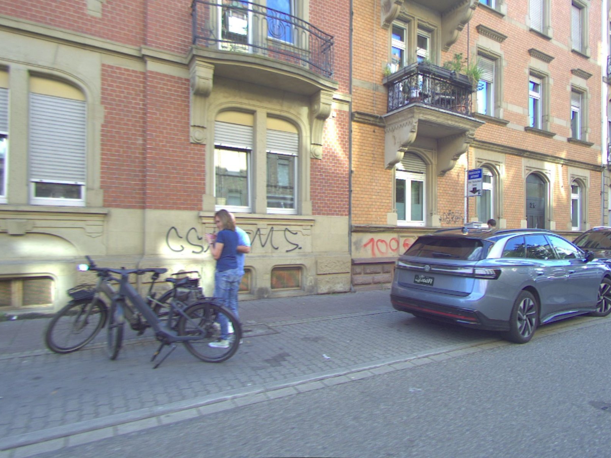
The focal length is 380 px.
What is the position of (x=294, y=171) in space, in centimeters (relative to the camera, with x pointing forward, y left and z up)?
(850, 25, 126)

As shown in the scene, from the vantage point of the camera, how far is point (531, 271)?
528 centimetres

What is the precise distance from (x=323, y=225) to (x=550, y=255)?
4436 millimetres

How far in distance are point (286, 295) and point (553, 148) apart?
1214 cm

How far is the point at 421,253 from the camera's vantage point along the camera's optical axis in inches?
215

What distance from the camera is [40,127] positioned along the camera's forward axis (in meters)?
6.25

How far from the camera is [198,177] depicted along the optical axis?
285 inches

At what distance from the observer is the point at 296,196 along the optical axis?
27.9 ft

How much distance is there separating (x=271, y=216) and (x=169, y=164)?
224 centimetres

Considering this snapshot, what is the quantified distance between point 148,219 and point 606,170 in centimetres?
1834

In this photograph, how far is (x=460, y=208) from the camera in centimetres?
1110

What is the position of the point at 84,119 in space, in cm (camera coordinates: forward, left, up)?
(647, 379, 180)

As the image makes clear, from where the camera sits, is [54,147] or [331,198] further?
[331,198]

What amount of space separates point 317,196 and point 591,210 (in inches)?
534

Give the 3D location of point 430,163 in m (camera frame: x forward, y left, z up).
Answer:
(10.53, -3.50, 1.76)

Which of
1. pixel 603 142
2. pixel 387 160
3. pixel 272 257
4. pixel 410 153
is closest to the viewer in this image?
pixel 272 257

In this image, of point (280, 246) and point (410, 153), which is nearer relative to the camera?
point (280, 246)

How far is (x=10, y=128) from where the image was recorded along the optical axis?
19.3 feet

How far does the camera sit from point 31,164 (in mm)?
6205

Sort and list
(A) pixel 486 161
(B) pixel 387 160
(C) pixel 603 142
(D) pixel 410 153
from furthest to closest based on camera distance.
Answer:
1. (C) pixel 603 142
2. (A) pixel 486 161
3. (D) pixel 410 153
4. (B) pixel 387 160

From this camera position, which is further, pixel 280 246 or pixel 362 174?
pixel 362 174

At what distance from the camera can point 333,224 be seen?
346 inches

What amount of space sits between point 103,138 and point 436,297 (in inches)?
236
